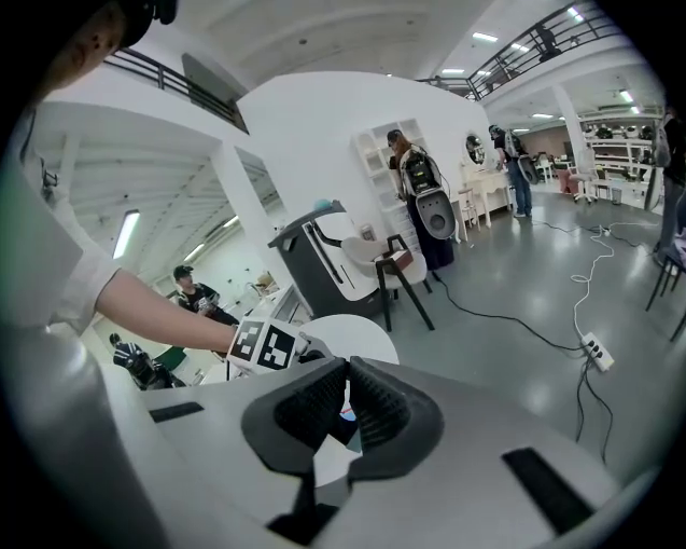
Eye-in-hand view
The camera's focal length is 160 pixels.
Question: Give the 3D distance separating the spot at pixel (238, 247) and the spot at pixel (315, 149). Round it. Answer in a sentence.
Answer: My estimate is 4.5 meters.

Question: Of the spot at pixel (315, 149) and the spot at pixel (263, 217), which has the smaller depth? Answer in a sentence.
Answer: Pretty sure it's the spot at pixel (263, 217).

Question: Compared with the spot at pixel (284, 314), is the spot at pixel (391, 222) farther from the camera? (yes/no)
Answer: yes

Question: Length of the straight line joining the spot at pixel (284, 314) and the spot at pixel (263, 217)? Round it. Tell me briefly.
Answer: Approximately 1.1 meters.

Question: between the spot at pixel (309, 257) and the spot at pixel (238, 247) which is further from camera
Tell me briefly.
Answer: the spot at pixel (238, 247)

Question: Quick one: depth of the spot at pixel (363, 256)? Round it. Tell me briefly.
Answer: Depth: 1.2 meters.

Question: Find the distance between the spot at pixel (391, 222) and the spot at pixel (363, 256). Round it. Tell me briefly.
Answer: Close to 1.0 meters.

